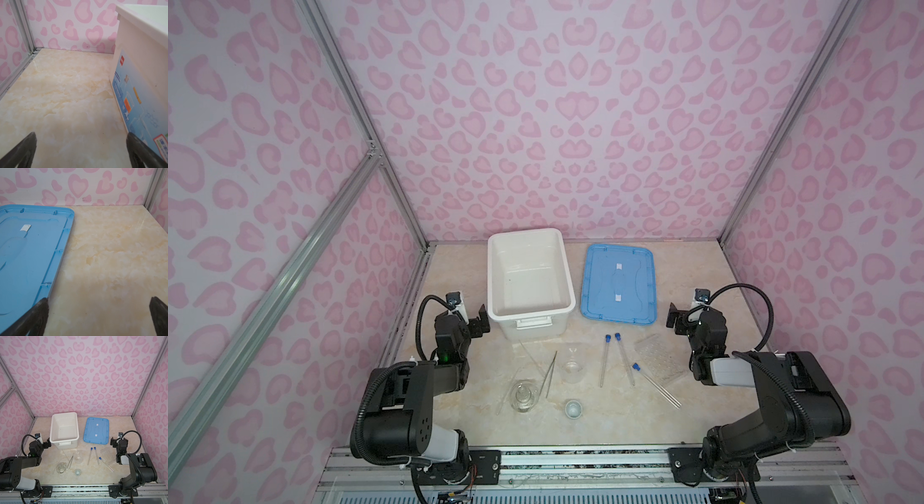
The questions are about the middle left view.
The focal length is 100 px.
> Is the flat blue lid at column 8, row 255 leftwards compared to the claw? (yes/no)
yes
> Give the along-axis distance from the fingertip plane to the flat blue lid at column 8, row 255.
The flat blue lid at column 8, row 255 lies ahead of the gripper tips, along the gripper axis, by 12.5 centimetres.
